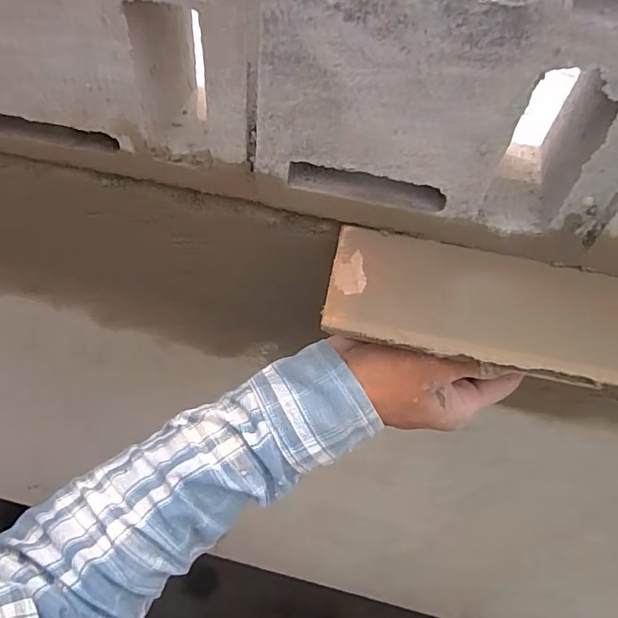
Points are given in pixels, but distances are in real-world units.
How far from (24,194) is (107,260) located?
3.18 inches

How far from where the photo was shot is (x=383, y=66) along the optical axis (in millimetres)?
264

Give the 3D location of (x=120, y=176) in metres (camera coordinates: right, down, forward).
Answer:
(-0.131, -0.091, 0.353)

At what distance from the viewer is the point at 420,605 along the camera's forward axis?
1226 mm

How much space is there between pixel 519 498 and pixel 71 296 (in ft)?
1.86

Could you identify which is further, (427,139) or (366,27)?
(427,139)

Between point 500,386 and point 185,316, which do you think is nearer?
point 500,386

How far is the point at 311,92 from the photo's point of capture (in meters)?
0.28

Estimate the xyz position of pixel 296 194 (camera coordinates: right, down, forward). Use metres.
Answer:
(-0.010, -0.073, 0.336)

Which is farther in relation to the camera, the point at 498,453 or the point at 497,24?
the point at 498,453

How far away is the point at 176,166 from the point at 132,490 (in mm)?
208

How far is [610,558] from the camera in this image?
0.71m

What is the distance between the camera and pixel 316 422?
29.7cm

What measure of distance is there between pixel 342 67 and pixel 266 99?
0.149 ft

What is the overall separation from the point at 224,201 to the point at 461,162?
0.15m

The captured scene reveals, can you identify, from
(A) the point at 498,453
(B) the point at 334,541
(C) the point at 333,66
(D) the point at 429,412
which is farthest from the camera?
(B) the point at 334,541

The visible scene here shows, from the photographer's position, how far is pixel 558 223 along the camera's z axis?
31.7cm

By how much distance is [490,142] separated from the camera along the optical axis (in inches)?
11.22

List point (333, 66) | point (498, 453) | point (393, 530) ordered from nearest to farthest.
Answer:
point (333, 66) < point (498, 453) < point (393, 530)

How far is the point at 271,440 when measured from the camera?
0.30 meters

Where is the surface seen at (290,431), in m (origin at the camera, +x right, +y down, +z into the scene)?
(-0.012, 0.072, 0.299)

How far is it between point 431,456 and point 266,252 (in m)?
0.35

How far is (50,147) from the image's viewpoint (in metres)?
0.34
